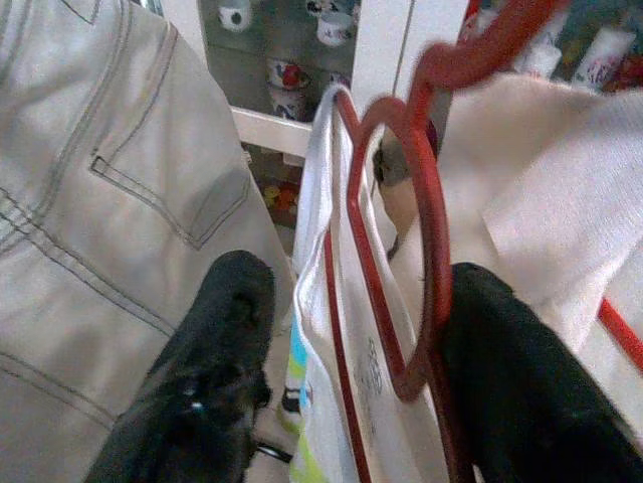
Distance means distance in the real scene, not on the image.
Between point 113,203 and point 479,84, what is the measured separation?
0.23 meters

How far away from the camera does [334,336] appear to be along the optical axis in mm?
211

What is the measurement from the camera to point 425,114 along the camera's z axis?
0.08 metres

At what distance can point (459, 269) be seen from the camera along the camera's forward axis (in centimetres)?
8.2

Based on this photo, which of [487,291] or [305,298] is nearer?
[487,291]

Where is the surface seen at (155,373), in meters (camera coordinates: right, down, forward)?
(-0.026, 0.021, 0.063)

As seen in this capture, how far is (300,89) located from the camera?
0.76 meters

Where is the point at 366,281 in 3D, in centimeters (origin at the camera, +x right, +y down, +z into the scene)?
(1.6, 1.6, 15.0)

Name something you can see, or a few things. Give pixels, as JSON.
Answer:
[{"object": "red hanger", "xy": [427, 201]}]

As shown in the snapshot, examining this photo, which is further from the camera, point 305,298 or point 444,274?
point 305,298

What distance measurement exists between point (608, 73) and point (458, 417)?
64.4 cm

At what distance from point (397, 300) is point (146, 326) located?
0.21 m

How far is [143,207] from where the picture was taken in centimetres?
26.6

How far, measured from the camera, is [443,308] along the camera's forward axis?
0.264ft

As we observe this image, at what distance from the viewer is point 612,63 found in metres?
0.54

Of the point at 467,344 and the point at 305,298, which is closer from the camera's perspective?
the point at 467,344

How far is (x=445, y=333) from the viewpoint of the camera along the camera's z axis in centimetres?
8.1

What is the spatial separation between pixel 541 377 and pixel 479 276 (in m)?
0.02
